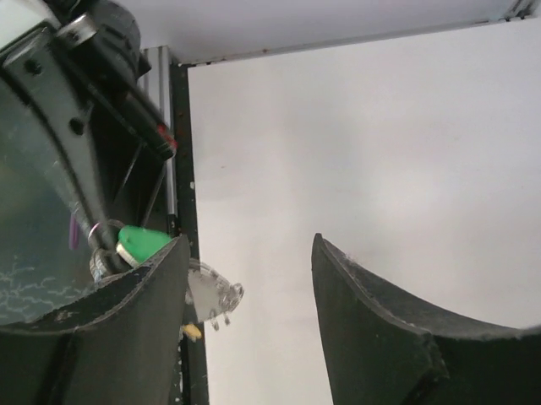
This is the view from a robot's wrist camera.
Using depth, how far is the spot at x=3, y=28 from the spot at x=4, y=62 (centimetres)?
1.7
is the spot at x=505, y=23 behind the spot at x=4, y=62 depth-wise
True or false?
true
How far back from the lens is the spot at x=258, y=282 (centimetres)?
54.5
